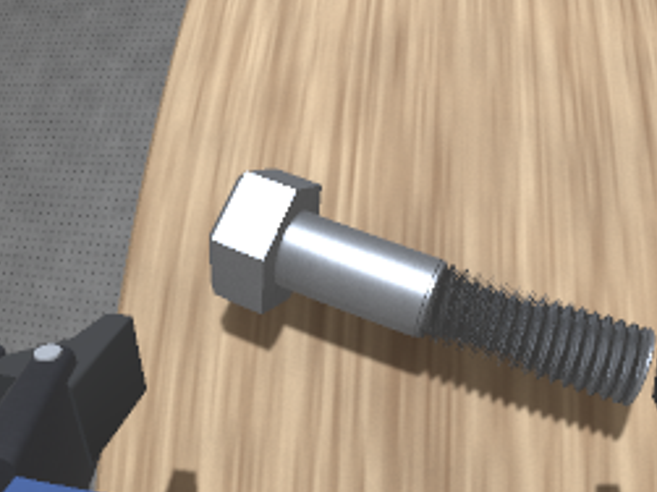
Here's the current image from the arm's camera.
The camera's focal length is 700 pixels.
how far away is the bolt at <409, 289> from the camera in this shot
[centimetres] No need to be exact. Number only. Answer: 15
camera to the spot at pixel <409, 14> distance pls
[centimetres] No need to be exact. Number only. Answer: 21
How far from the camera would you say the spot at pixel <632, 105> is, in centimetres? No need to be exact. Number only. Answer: 19
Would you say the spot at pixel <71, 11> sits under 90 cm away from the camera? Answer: no
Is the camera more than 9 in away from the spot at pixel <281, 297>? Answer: no
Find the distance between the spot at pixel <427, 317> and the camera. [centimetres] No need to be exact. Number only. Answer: 16
